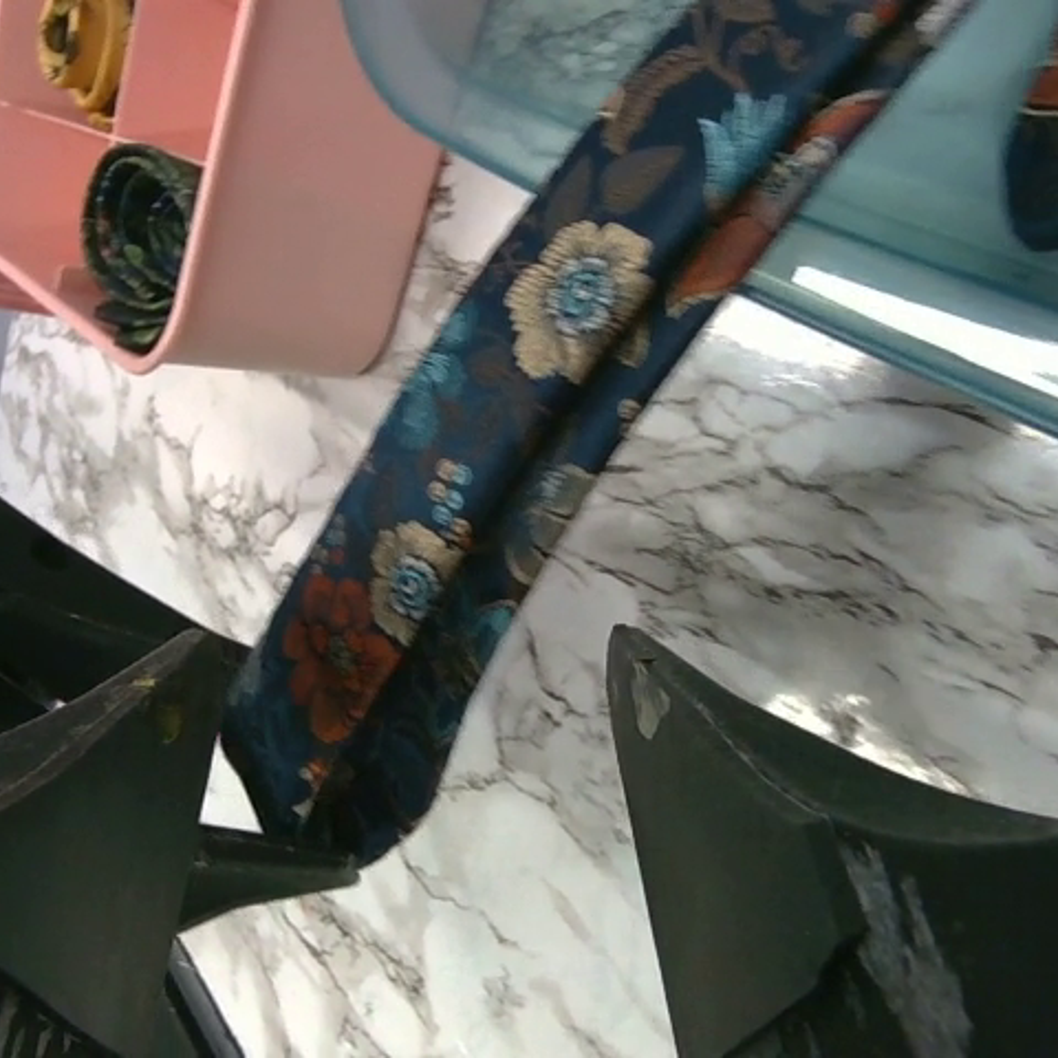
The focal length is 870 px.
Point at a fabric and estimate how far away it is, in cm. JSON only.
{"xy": [752, 98], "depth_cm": 11.9}
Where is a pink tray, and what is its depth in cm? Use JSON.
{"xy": [252, 89], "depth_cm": 22.6}
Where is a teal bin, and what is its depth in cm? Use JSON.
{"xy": [904, 263], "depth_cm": 11.2}
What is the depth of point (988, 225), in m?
0.17
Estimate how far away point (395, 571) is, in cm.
15.1
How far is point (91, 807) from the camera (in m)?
0.09
